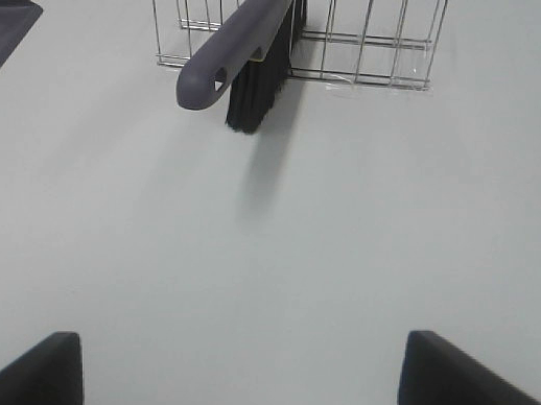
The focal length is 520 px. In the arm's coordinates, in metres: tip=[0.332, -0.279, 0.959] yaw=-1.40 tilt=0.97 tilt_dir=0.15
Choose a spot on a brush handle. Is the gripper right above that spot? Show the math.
Brush handle: pixel (244, 37)
Spot straight below the gripper: below the picture
Gap right in the picture: about 0.012 m
Gap up in the picture: about 0.306 m
Picture right, in the arm's axes = (cos(yaw), sin(yaw)) = (cos(-1.40), sin(-1.40)) = (0.170, -0.985)
Picture up, in the arm's axes = (-sin(yaw), cos(yaw)) = (0.985, 0.170)
Move = gap right * picture right + gap up * picture up = 0.012 * (0.170, -0.985) + 0.306 * (0.985, 0.170) = (0.303, 0.040) m
New position = tip + move = (0.332, -0.279) + (0.303, 0.040) = (0.635, -0.239) m
Length of the move = sqrt(0.303^2 + 0.040^2) = 0.306 m
Lined up (within 0.02 m)? 0.306 >= 0.02, so no
